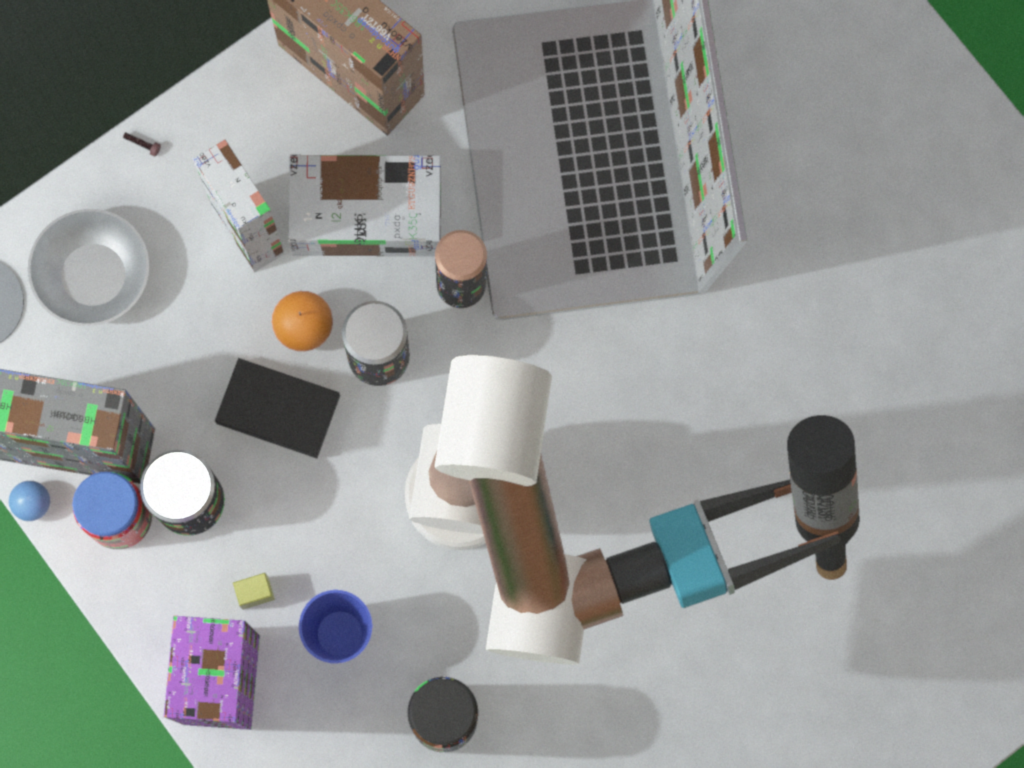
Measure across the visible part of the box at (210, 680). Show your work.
Real size ≈ 10.3 cm
Edge pixels: (207, 726), (216, 618)
Apparent size = sqrt((216 - 207)^2 + (726 - 618)^2) = 108 px
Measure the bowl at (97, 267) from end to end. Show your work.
Real size ≈ 12.6 cm
Edge pixels: (28, 267), (148, 267)
Apparent size = 148 - 28 = 120 px
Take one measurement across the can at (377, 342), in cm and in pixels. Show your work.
Real size ≈ 6.4 cm
Edge pixels: (346, 350), (407, 335)
Apparent size = sqrt((407 - 346)^2 + (350 - 335)^2) = 63 px
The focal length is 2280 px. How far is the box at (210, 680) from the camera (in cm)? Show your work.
Depth = focal length * real size / apparent size = 2280 * 10.3 / 108 = 217.4 cm
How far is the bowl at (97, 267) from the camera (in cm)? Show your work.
Depth = focal length * real size / apparent size = 2280 * 12.6 / 120 = 239.4 cm
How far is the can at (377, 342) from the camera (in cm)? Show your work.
Depth = focal length * real size / apparent size = 2280 * 6.4 / 63 = 231.6 cm
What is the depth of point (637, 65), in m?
2.48
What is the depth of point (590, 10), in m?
2.49
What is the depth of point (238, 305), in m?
2.43
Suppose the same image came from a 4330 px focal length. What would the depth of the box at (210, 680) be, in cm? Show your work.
Depth = focal length * real size / apparent size = 4330 * 10.3 / 108 = 413.0 cm
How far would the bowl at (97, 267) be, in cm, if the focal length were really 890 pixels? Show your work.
Depth = focal length * real size / apparent size = 890 * 12.6 / 120 = 93.5 cm
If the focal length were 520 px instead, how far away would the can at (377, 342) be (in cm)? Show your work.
Depth = focal length * real size / apparent size = 520 * 6.4 / 63 = 52.8 cm
